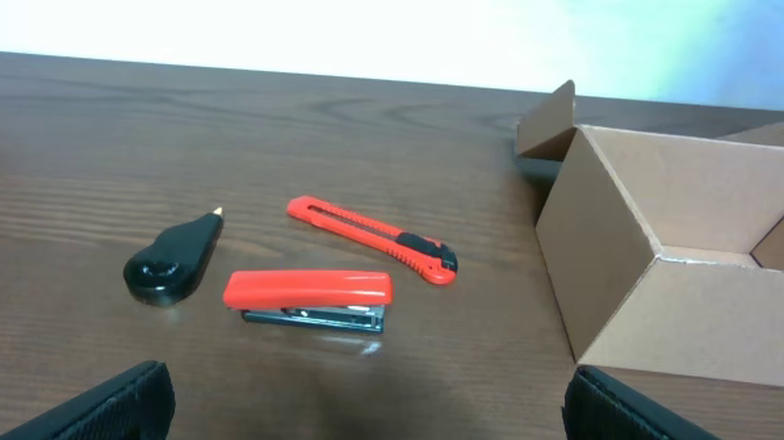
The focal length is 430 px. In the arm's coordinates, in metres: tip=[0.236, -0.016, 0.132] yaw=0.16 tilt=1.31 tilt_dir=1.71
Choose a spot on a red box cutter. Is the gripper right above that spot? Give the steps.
Red box cutter: pixel (423, 254)
Where the gripper would land: below the picture
Offset right in the picture ≈ 0.051 m
Offset up in the picture ≈ 0.182 m
Picture right, in the arm's axes = (cos(yaw), sin(yaw)) = (cos(0.16), sin(0.16)) = (0.987, 0.159)
Picture up, in the arm's axes = (-sin(yaw), cos(yaw)) = (-0.159, 0.987)
Move = offset right · picture right + offset up · picture up = 0.051 · (0.987, 0.159) + 0.182 · (-0.159, 0.987) = (0.021, 0.188) m
New position = tip + move = (0.236, -0.016) + (0.021, 0.188) = (0.257, 0.172) m
Distance to move = √(0.021² + 0.188²) = 0.189 m
Lined up (within 0.02 m)? 0.189 ≥ 0.02, so no
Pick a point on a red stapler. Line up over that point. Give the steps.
Red stapler: pixel (304, 297)
Where the gripper would land: below the picture
Offset right in the picture ≈ -0.029 m
Offset up in the picture ≈ 0.119 m
Picture right, in the arm's axes = (cos(yaw), sin(yaw)) = (cos(0.16), sin(0.16)) = (0.987, 0.159)
Picture up, in the arm's axes = (-sin(yaw), cos(yaw)) = (-0.159, 0.987)
Move = offset right · picture right + offset up · picture up = -0.029 · (0.987, 0.159) + 0.119 · (-0.159, 0.987) = (-0.048, 0.113) m
New position = tip + move = (0.236, -0.016) + (-0.048, 0.113) = (0.188, 0.097) m
Distance to move = √((-0.048)² + 0.113²) = 0.123 m
Lined up before moving (within 0.02 m)? 0.123 ≥ 0.02, so no
